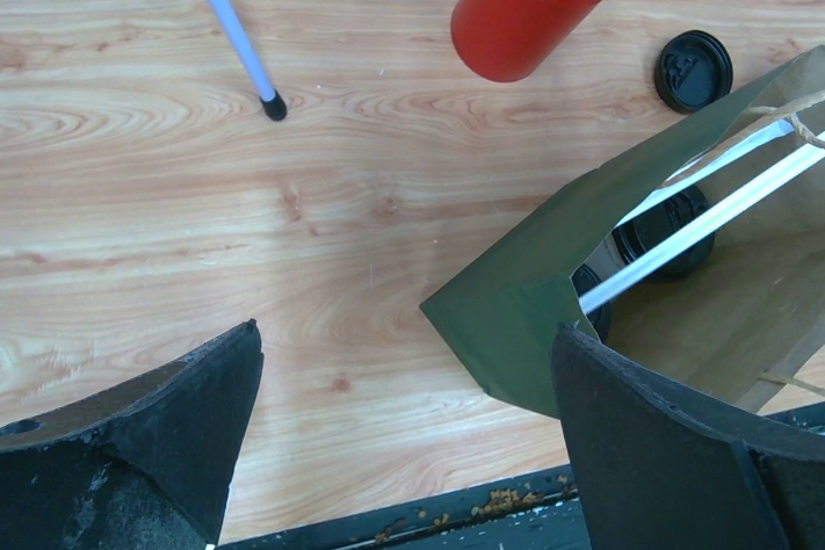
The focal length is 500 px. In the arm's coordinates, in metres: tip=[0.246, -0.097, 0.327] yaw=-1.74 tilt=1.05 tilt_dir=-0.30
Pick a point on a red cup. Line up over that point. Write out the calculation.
Red cup: at (508, 27)
Going straight down, the gripper lands at: (327, 343)
Error right in the picture: about 0.139 m
Error up in the picture: about 0.276 m
Picture right, in the arm's axes = (cos(yaw), sin(yaw)) = (cos(-1.74), sin(-1.74)) = (-0.168, -0.986)
Picture up, in the arm's axes = (-sin(yaw), cos(yaw)) = (0.986, -0.168)
Move = error right * picture right + error up * picture up = 0.139 * (-0.168, -0.986) + 0.276 * (0.986, -0.168) = (0.249, -0.183) m
New position = tip + move = (0.246, -0.097) + (0.249, -0.183) = (0.495, -0.280) m
Distance to move = sqrt(0.249^2 + (-0.183)^2) = 0.309 m
Lined up before moving (within 0.02 m)? 0.309 >= 0.02, so no
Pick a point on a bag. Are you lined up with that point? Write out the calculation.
Bag: at (731, 324)
Going straight down, the gripper lands at: (327, 343)
Error right in the picture: about 0.231 m
Error up in the picture: about 0.013 m
Picture right, in the arm's axes = (cos(yaw), sin(yaw)) = (cos(-1.74), sin(-1.74)) = (-0.168, -0.986)
Picture up, in the arm's axes = (-sin(yaw), cos(yaw)) = (0.986, -0.168)
Move = error right * picture right + error up * picture up = 0.231 * (-0.168, -0.986) + 0.013 * (0.986, -0.168) = (-0.026, -0.230) m
New position = tip + move = (0.246, -0.097) + (-0.026, -0.230) = (0.220, -0.327) m
Distance to move = sqrt((-0.026)^2 + (-0.230)^2) = 0.231 m
Lined up (within 0.02 m)? 0.231 >= 0.02, so no
